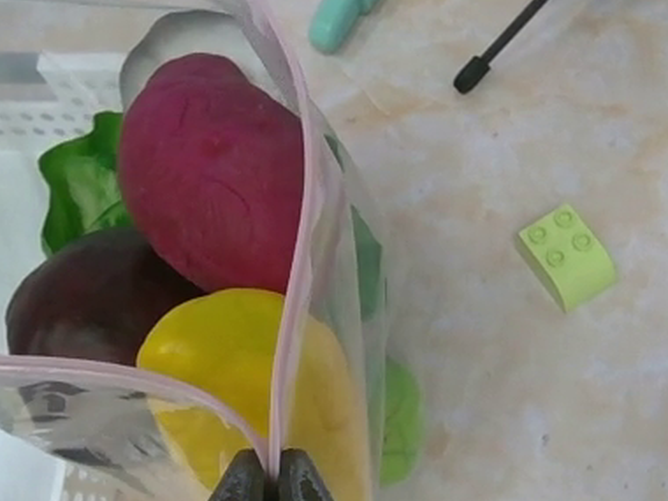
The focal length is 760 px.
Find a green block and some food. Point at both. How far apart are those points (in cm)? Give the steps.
Green block: at (566, 257), depth: about 40.0 cm
Food: at (210, 134), depth: about 17.8 cm
Difference in the image plane: about 16.3 cm
Depth difference = 40.0 - 17.8 = 22.2 cm
Straight-line distance = sqrt(difference in the image plane^2 + depth difference^2) = sqrt(16.3^2 + 22.2^2) = 27.5 cm
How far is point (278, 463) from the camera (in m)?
0.133
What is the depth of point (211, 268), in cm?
17.7
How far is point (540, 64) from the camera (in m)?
0.451
